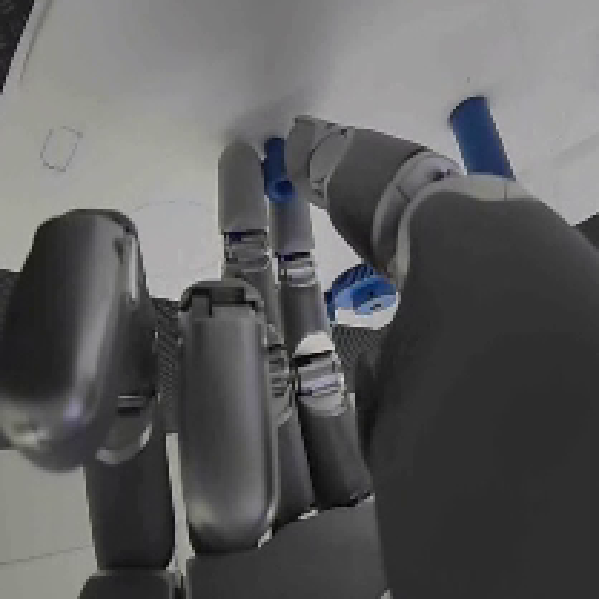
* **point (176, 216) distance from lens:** 0.184 m
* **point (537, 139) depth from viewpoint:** 0.174 m
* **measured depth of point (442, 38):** 0.117 m
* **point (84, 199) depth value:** 0.156 m
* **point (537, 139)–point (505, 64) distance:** 0.066 m
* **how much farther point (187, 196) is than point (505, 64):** 0.045 m
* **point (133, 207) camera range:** 0.170 m
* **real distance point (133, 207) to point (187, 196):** 0.026 m
